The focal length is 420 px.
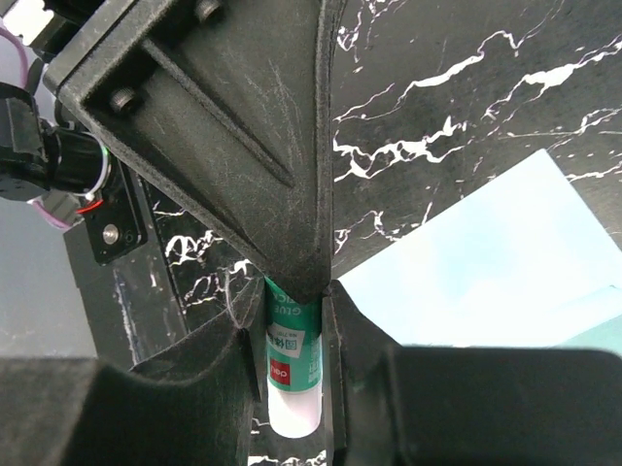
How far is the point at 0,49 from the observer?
51.9cm

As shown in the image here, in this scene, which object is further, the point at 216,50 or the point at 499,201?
the point at 499,201

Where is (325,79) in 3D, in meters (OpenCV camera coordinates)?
(0.004, -0.038, 0.105)

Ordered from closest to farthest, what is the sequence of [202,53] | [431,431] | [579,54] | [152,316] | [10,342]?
[431,431]
[202,53]
[579,54]
[152,316]
[10,342]

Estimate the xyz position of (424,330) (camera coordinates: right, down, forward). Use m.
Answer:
(0.080, 0.069, 0.296)

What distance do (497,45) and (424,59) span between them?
49 mm

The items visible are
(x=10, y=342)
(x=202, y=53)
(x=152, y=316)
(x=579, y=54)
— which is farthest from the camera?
(x=10, y=342)

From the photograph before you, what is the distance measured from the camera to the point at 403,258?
305 mm

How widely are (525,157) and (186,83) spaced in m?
0.25

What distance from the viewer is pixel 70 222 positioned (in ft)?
1.52

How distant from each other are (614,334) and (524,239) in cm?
7.6

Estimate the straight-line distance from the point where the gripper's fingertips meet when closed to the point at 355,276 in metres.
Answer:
0.17

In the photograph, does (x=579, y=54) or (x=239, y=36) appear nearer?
(x=239, y=36)

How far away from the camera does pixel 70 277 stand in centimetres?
46.2

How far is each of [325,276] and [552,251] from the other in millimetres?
206

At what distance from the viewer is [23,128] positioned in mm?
337

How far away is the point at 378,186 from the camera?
316 mm

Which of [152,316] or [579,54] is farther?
[152,316]

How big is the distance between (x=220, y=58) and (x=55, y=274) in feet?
1.52

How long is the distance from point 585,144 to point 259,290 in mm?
241

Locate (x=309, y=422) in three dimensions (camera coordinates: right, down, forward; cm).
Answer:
(0.0, 6.8, 15.0)

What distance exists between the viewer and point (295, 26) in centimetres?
10.2

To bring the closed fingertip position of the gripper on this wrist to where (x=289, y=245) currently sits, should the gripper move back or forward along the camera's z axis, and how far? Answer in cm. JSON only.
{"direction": "back", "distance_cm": 3.0}

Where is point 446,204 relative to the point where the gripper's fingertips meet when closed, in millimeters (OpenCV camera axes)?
(101, -39, 146)

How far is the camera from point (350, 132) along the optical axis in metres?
0.33

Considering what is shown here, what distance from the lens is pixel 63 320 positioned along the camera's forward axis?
465 millimetres

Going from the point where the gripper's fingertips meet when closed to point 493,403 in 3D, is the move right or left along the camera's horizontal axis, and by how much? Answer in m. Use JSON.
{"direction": "right", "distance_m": 0.019}
